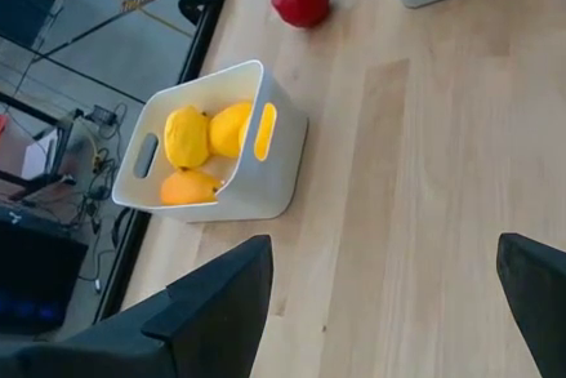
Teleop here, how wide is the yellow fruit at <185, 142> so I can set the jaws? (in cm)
4.3 cm
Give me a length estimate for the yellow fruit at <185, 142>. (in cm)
6.6 cm
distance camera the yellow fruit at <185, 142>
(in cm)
43.4 cm
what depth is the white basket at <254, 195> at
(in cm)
37.7 cm
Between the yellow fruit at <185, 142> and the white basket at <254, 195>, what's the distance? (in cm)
11.6 cm
